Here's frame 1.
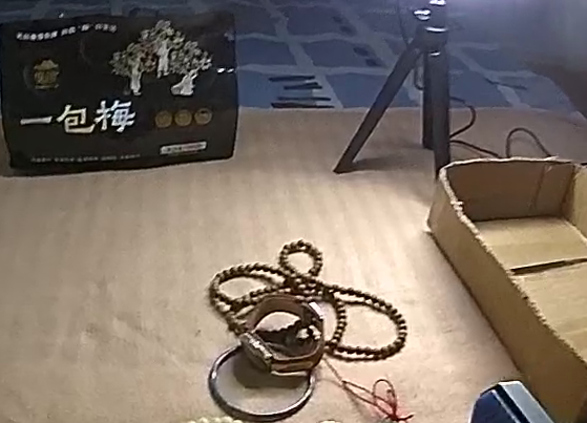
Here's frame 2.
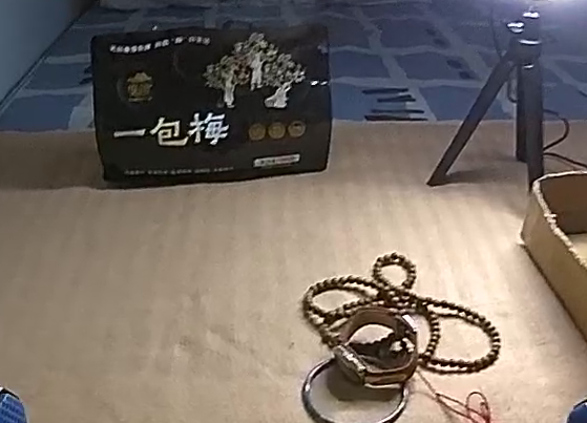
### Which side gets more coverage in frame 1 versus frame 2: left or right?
Right.

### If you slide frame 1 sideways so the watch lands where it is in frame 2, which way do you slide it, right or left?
Right.

